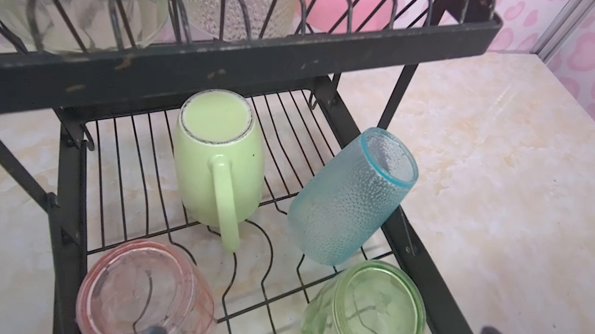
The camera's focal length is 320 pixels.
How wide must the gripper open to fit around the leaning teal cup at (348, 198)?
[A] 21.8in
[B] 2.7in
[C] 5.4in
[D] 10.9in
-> [B]
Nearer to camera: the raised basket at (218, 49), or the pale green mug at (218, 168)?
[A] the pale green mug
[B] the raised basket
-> [B]
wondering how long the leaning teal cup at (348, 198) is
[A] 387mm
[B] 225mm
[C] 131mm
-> [C]
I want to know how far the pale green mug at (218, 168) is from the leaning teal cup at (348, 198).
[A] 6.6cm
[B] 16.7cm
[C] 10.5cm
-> [C]
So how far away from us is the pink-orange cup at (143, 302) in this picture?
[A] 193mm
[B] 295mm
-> [A]
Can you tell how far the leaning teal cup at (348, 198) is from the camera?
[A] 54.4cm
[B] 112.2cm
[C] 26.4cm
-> [C]
